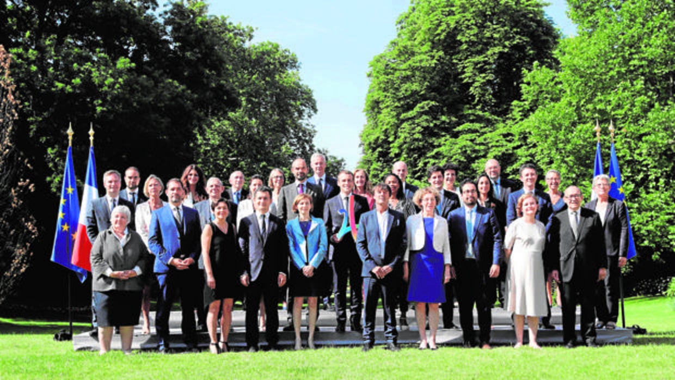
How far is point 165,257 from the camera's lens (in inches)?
338

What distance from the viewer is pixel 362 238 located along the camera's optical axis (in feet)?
28.6

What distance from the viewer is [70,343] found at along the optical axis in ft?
35.8

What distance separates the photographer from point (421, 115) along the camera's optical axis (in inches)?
1134

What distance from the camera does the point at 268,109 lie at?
117ft

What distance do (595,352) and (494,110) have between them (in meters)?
21.6

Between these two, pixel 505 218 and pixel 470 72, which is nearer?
pixel 505 218

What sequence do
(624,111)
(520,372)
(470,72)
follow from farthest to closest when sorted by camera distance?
(470,72) → (624,111) → (520,372)

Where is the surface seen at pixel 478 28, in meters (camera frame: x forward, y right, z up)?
(29.30, 6.11, 7.03)

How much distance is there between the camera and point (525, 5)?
2933cm

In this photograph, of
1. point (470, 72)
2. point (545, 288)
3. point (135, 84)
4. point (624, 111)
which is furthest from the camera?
point (470, 72)

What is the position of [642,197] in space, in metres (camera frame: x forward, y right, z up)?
(23.23, 10.50, -0.25)

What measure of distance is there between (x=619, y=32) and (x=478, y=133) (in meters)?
6.49

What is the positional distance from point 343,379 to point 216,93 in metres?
16.9

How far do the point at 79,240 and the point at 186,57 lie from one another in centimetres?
1203

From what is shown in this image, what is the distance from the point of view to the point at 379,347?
873 cm

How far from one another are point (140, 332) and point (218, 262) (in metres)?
2.20

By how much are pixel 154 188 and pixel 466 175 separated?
65.9 feet

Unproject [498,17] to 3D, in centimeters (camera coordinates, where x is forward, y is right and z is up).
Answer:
(2911, 694, 743)

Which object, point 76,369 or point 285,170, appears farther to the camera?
point 285,170

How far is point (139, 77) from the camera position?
1938cm

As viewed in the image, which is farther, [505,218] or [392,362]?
[505,218]

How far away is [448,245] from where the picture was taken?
8.77m
